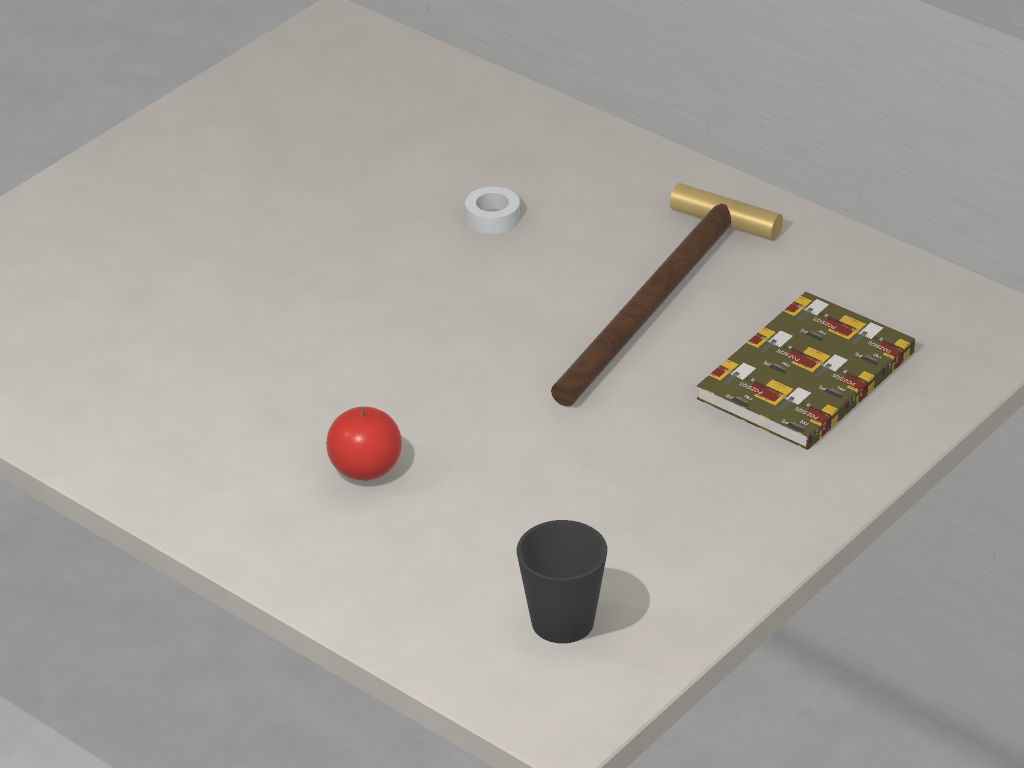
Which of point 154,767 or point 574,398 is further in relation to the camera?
point 154,767

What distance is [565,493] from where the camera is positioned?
2.70 m

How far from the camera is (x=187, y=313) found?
291.1cm

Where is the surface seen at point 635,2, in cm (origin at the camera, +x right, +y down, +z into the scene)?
(12.9, -39.7, 321.3)

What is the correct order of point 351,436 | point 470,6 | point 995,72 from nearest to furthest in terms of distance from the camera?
point 351,436 → point 995,72 → point 470,6

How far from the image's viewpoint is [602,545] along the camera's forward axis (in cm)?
252.5

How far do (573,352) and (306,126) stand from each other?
46.6 centimetres

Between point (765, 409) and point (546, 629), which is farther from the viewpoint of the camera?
point (765, 409)

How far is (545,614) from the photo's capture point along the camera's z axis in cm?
252.7

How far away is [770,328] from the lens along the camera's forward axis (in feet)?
9.35

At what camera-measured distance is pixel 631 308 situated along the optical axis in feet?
9.39

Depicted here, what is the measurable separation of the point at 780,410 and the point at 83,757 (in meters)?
1.08

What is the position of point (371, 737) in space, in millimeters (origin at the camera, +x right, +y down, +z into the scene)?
(-158, 398, 3476)

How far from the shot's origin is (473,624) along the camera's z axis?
2.57 meters

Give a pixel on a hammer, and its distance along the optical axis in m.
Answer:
[666, 279], 2.900 m

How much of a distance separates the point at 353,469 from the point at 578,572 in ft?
0.79

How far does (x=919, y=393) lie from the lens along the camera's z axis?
110.13 inches

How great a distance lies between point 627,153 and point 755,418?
445mm

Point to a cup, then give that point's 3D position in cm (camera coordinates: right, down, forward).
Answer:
[562,578], at (4.1, 15.7, 249.2)
